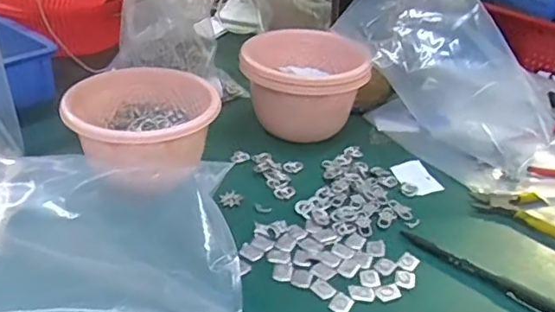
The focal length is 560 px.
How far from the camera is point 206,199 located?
0.468 meters

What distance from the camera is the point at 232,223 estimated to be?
53.5cm

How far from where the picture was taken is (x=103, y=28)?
0.841 meters

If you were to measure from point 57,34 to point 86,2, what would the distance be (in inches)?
2.58

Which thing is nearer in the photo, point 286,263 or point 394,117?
point 286,263

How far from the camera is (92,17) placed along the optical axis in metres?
0.839

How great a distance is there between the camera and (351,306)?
45.6cm

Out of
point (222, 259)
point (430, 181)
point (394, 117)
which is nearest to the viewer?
point (222, 259)

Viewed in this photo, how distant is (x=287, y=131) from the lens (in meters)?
0.661

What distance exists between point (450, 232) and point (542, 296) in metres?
0.102

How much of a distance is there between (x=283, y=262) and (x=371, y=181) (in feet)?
0.529

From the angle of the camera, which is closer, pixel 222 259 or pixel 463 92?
pixel 222 259

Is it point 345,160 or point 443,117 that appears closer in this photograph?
point 345,160

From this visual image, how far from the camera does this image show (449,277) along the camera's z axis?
49.1cm

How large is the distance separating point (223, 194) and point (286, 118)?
12.8 cm

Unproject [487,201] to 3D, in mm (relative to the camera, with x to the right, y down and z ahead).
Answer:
(218, 48, 587)

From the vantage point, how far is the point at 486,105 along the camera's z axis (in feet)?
2.233

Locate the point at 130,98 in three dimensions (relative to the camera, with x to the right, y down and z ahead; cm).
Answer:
(-16.2, -6.3, 61.8)

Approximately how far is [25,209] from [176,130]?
14.8 centimetres

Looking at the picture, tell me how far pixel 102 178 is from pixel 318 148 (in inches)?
10.42

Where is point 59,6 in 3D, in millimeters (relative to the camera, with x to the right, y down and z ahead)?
(-321, -220, 822)

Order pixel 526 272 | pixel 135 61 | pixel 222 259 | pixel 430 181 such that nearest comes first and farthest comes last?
pixel 222 259, pixel 526 272, pixel 430 181, pixel 135 61

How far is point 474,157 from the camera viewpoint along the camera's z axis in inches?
26.10
